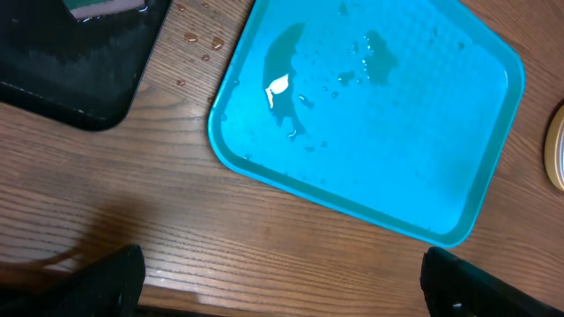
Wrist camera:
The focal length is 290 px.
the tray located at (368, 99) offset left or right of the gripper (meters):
right by 0.103
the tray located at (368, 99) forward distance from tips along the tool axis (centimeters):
26.9
